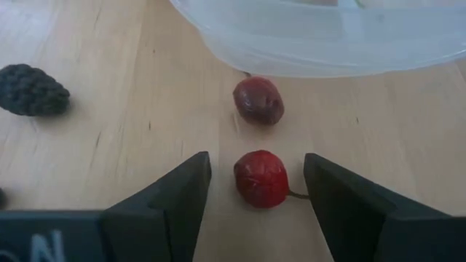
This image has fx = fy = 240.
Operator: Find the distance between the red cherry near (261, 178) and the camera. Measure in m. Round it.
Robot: roughly 0.10 meters
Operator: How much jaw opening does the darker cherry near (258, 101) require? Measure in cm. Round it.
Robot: roughly 2 centimeters
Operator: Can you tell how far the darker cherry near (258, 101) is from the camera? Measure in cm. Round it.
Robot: roughly 11 centimeters
